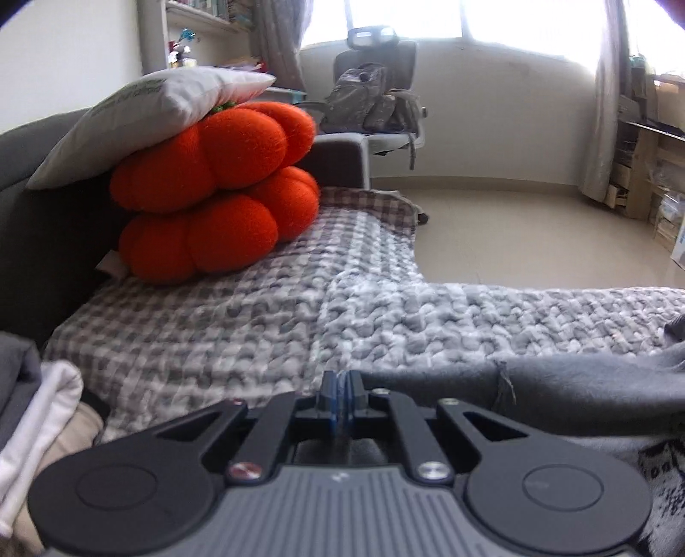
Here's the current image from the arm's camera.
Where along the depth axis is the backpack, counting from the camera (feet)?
Around 4.2 ft

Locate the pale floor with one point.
x=535, y=232

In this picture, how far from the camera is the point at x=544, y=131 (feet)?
Around 5.6 ft

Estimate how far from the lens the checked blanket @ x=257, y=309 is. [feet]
Around 1.1 ft

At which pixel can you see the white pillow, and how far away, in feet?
x=150, y=116, 1.0 ft

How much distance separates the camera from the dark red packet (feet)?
Not in the image

